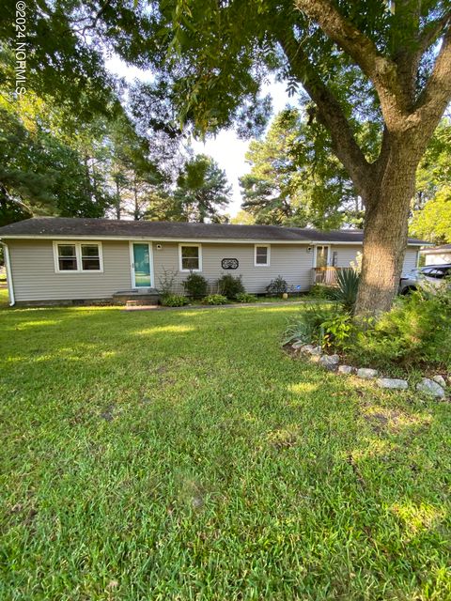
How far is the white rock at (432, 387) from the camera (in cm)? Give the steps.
Edge pixels: (417, 384), (444, 397)
True size: about 34.5 cm
Size in pixels = sqrt((444 - 417)^2 + (397 - 384)^2) = 30 px
Focal length: about 270 px
Distance from the camera = focal length * true size / size in pixels = 270 * 34.5 / 30 = 310.5 cm
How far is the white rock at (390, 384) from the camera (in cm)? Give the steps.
Edge pixels: (376, 382), (408, 385)
True size: about 38.4 cm
Size in pixels = sqrt((408 - 376)^2 + (385 - 382)^2) = 32 px
Distance from the camera = focal length * true size / size in pixels = 270 * 38.4 / 32 = 324.0 cm
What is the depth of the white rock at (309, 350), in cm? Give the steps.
Edge pixels: (300, 349), (321, 350)
True size: about 33.2 cm
Size in pixels = sqrt((321 - 300)^2 + (350 - 349)^2) = 21 px
Distance from the camera = focal length * true size / size in pixels = 270 * 33.2 / 21 = 426.9 cm
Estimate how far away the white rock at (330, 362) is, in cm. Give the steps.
Edge pixels: (319, 362), (339, 362)
True size: about 28.1 cm
Size in pixels = 339 - 319 = 20 px
Distance from the camera = focal length * true size / size in pixels = 270 * 28.1 / 20 = 379.4 cm
